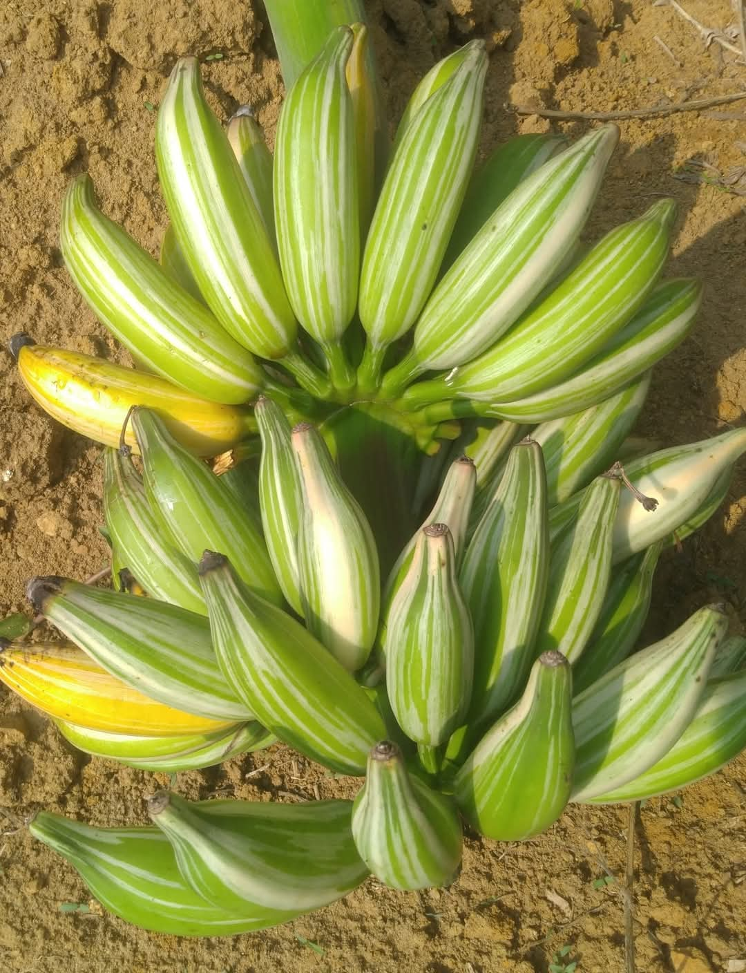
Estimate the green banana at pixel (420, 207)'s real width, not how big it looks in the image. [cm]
3.7 cm
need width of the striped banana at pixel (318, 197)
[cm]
3.8 cm
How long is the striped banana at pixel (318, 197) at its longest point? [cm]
15.8 cm
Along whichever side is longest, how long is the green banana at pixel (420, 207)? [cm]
16.7 cm
